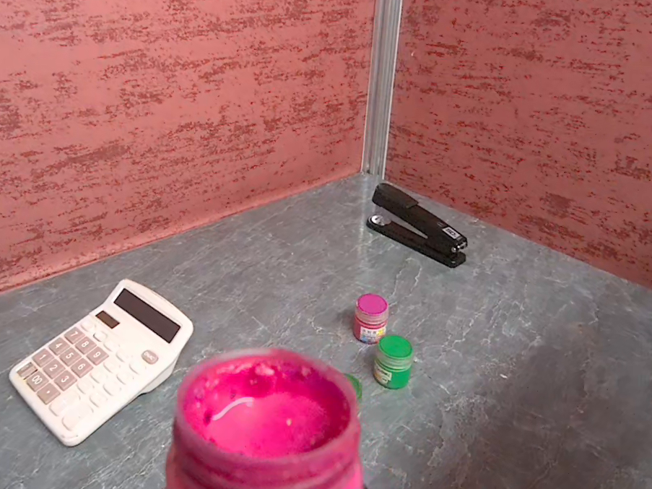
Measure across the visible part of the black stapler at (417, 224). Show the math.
True size ≈ 13.2 cm
Edge pixels: (376, 204), (465, 247)
Size in the image = sqrt((465 - 376)^2 + (247 - 204)^2) = 99 px
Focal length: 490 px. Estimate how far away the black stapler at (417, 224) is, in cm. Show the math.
Depth = focal length * true size / size in the image = 490 * 13.2 / 99 = 65.3 cm
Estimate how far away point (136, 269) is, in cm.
63.1
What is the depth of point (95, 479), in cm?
37.5
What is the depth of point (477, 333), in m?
0.519
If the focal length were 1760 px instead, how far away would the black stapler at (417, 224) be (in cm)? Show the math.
Depth = focal length * true size / size in the image = 1760 * 13.2 / 99 = 234.7 cm
